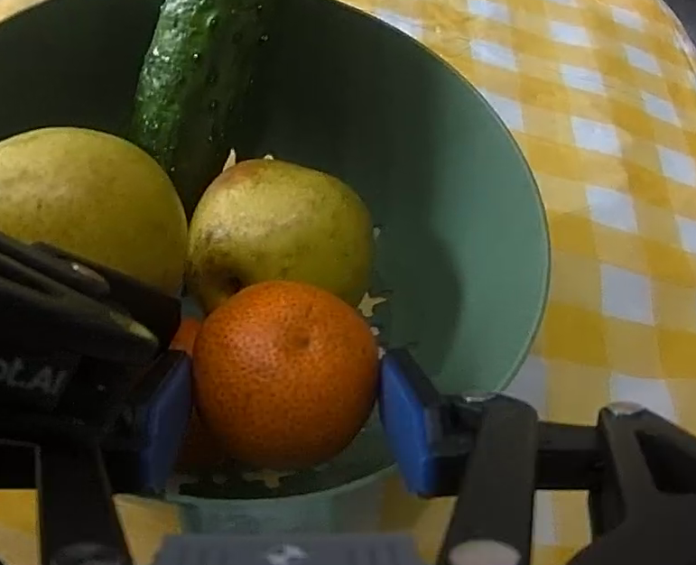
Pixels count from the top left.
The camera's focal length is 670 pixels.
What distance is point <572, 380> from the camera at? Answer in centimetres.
Looks like 26.8 cm.

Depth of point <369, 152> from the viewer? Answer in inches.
10.4 in.

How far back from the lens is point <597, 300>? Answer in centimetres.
29.6 cm.

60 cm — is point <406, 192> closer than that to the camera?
Yes

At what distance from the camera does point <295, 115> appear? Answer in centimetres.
Approximately 26.8 cm.

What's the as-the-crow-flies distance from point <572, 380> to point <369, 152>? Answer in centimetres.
That's roughly 12.5 cm.

